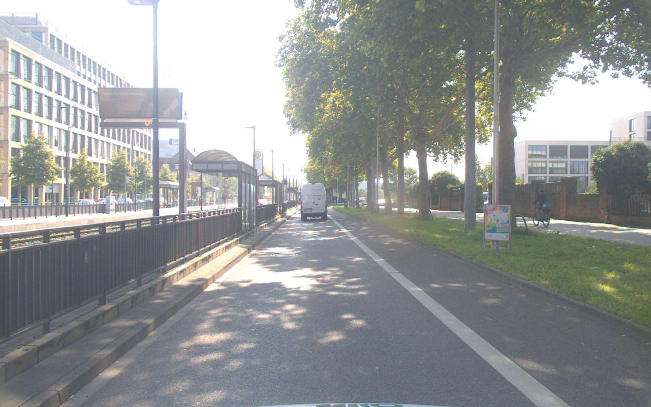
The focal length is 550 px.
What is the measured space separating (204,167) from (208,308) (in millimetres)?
12876

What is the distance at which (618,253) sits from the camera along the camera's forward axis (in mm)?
12970

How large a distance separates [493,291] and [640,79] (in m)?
15.7

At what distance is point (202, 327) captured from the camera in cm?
668

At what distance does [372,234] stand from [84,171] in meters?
58.0

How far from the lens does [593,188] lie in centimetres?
3124

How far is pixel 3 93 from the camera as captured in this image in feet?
212

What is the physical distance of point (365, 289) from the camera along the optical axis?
31.0 ft

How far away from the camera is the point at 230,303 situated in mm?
8253

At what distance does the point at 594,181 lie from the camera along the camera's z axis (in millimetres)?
29759

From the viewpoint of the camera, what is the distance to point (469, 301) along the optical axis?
8.25 m

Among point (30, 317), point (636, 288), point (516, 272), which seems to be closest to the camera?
point (30, 317)

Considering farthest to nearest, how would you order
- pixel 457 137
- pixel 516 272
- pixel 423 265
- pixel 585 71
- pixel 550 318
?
1. pixel 457 137
2. pixel 585 71
3. pixel 423 265
4. pixel 516 272
5. pixel 550 318

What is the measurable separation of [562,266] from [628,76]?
14433mm

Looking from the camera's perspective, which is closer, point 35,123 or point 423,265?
point 423,265

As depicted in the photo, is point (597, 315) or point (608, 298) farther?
point (608, 298)

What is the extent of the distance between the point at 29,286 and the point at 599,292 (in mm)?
7459

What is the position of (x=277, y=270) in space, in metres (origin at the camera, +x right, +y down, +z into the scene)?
(-1.21, 1.51, 12.42)

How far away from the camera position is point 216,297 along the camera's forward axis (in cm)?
882

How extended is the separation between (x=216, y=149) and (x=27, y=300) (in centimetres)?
1551

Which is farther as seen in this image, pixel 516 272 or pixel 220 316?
pixel 516 272

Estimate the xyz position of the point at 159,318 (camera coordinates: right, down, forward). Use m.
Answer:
(-2.12, 1.40, 6.80)

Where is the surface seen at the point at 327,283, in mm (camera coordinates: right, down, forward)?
(-65, 1469, 10093)
